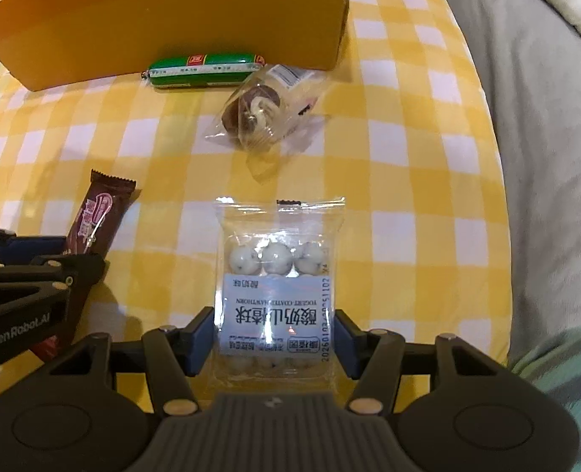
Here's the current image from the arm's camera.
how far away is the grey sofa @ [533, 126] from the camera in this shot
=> 0.306 metres
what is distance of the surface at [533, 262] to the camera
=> 0.294 metres
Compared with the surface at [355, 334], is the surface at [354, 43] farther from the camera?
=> Yes
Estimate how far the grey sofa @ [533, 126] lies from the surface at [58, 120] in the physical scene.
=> 0.523 metres
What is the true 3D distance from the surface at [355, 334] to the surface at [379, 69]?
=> 0.197 metres
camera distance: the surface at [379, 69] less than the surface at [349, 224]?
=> No
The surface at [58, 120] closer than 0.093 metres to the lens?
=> No
